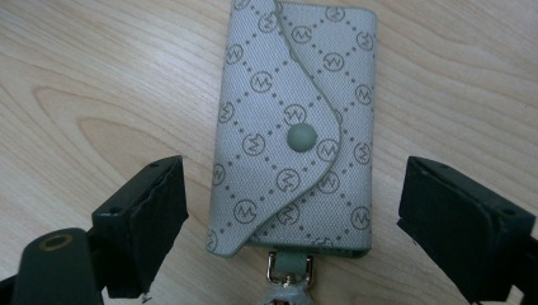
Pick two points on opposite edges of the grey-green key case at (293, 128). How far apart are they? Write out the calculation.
Real size ≈ 6.0 cm
Opposite edges: (218, 127), (371, 131)
Size in pixels = √((371 - 218)² + (131 - 127)²) = 153 px
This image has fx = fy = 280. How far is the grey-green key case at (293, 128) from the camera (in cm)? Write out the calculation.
Distance from the camera = focal length × real size / size in pixels = 280 × 6.0 / 153 = 11.0 cm
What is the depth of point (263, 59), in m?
0.108
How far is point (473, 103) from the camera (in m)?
0.127
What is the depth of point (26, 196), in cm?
12.6
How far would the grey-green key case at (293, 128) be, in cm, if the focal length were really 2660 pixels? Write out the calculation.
Distance from the camera = focal length × real size / size in pixels = 2660 × 6.0 / 153 = 104.3 cm
